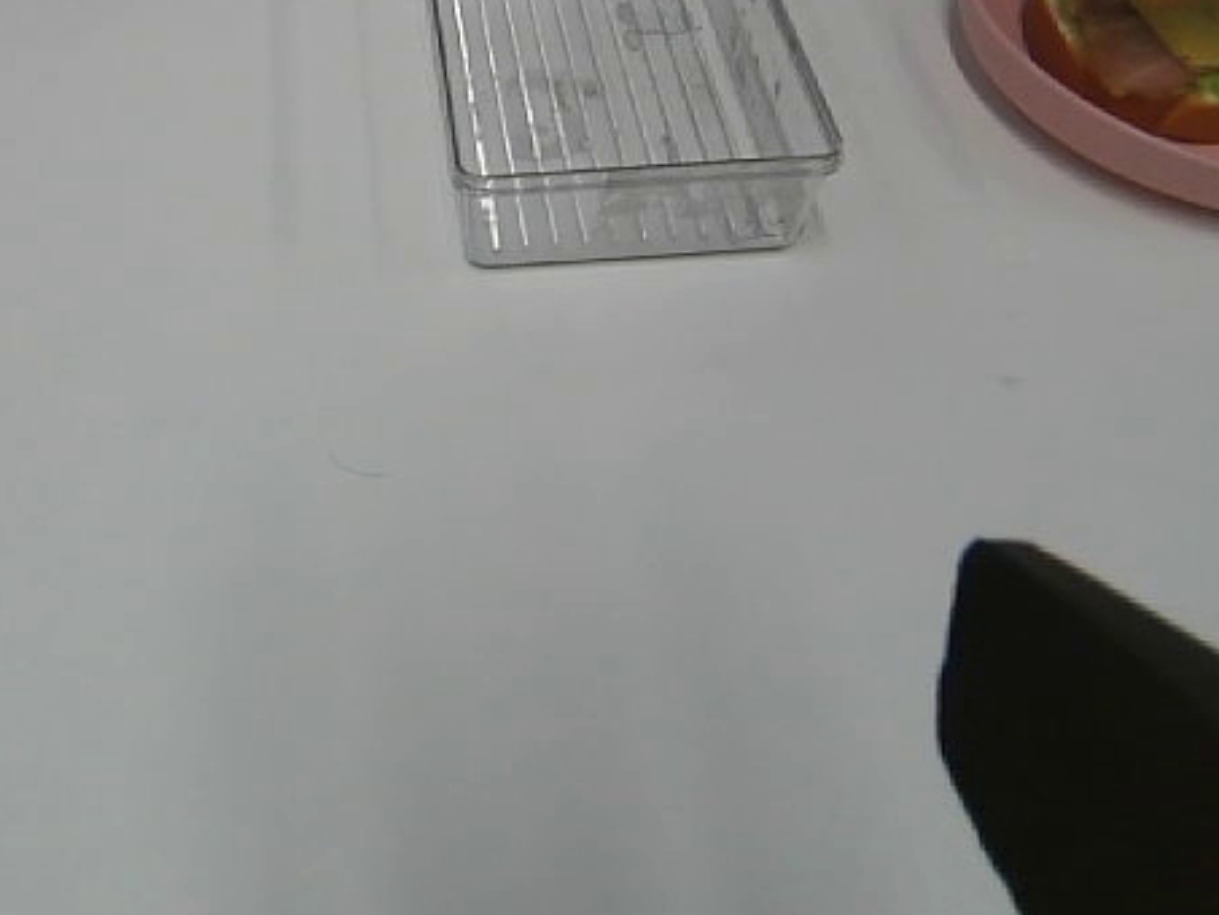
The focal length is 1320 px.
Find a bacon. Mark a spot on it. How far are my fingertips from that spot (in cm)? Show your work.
Where the fingertips would meet: at (419, 642), depth ≈ 12.1 cm
Bacon: at (1128, 55), depth ≈ 51.2 cm
Forward = object depth - fingertip depth = 51.2 - 12.1 = 39.1 cm
Right of the fingertips ≈ 27.1 cm
Down from the fingertips ≈ -12.3 cm
Straight-line distance = sqrt(forward^2 + right^2 + down^2) = sqrt(39.1^2 + 27.1^2 + (-12.3)^2) = 49.1 cm
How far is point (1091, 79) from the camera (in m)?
0.517
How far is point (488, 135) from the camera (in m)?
0.526
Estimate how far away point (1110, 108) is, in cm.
51.4
